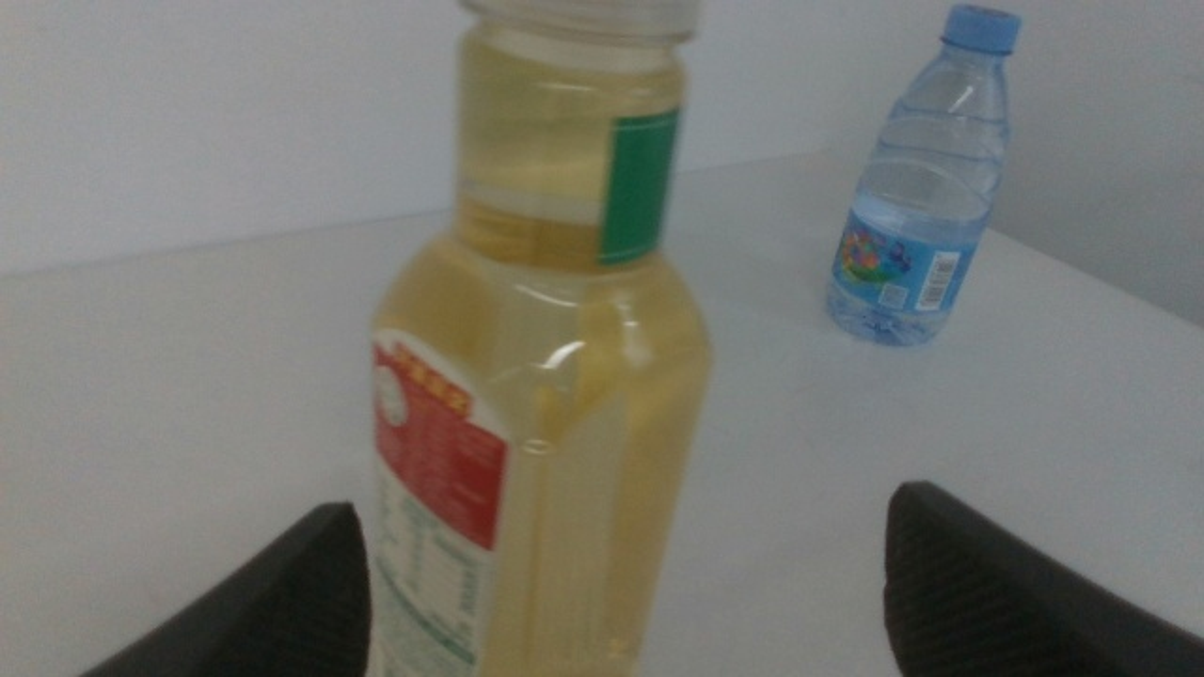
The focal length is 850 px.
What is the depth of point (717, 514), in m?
0.342
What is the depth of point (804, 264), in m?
0.567
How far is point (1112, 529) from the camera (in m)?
0.359
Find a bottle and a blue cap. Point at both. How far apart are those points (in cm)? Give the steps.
Bottle: pixel (930, 177), depth ≈ 39.3 cm
Blue cap: pixel (981, 27), depth ≈ 38.0 cm
Gap in the image plane ≈ 6.6 cm
Depth gap = 39.3 - 38.0 = 1.3 cm
Total distance = √(gap in the image plane² + depth gap²) = √(6.6² + 1.3²) = 6.7 cm
